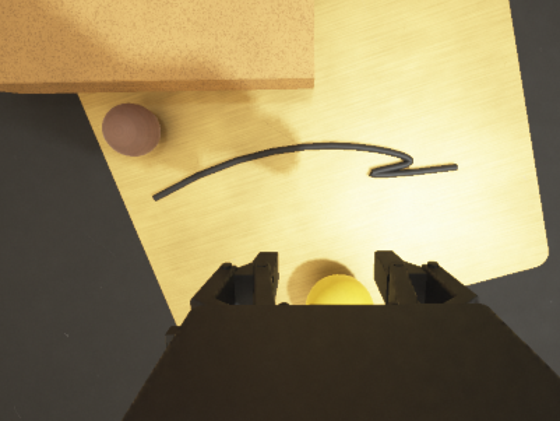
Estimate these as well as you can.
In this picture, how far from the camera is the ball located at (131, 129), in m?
0.246 meters
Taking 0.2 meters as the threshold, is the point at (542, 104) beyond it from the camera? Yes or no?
yes
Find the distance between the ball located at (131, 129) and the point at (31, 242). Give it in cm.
16.1 centimeters
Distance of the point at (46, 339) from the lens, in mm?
344 millimeters
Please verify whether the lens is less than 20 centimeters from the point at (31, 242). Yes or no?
no
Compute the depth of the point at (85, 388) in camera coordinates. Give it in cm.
35.4 centimeters
